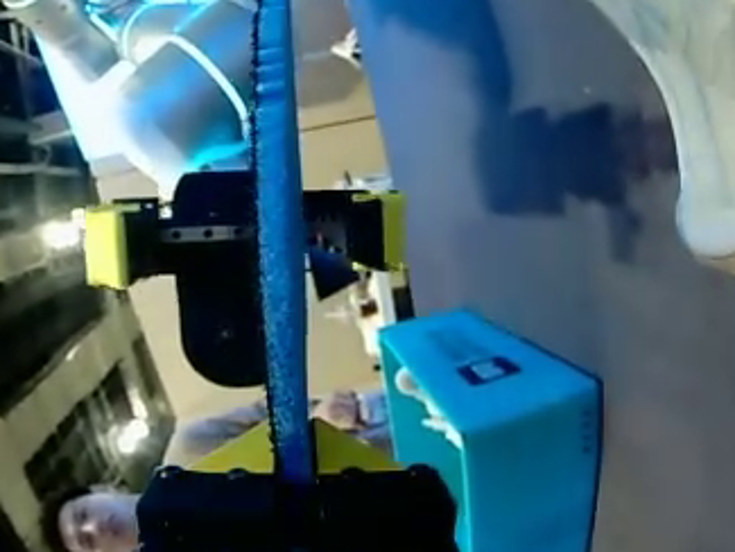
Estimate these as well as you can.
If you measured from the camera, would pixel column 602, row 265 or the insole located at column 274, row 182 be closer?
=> The insole located at column 274, row 182.
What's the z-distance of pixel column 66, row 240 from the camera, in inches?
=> Approx. 186.8 in.
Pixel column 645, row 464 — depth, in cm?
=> Approx. 32.7 cm.
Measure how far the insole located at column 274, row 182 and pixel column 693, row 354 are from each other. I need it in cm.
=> Approx. 31.1 cm.
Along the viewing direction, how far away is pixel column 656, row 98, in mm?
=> Approx. 249 mm.
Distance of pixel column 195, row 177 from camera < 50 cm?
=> Yes.
